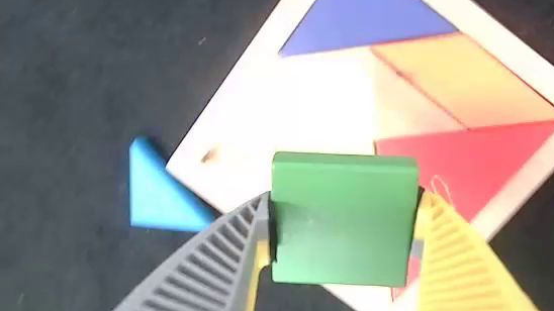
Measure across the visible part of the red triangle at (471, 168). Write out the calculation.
True size ≈ 3.3 cm
Endpoints: (467, 130), (477, 213)
Size in the image = √((477 − 467)² + (213 − 130)²) = 84 px
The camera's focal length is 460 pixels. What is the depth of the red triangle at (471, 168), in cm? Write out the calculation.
Distance = focal length × true size / size in the image = 460 × 3.3 / 84 = 18.1 cm
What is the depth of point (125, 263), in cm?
20.5
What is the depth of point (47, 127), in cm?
19.7
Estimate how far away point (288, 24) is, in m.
0.17
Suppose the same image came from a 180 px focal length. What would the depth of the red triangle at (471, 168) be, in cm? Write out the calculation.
Distance = focal length × true size / size in the image = 180 × 3.3 / 84 = 7.1 cm
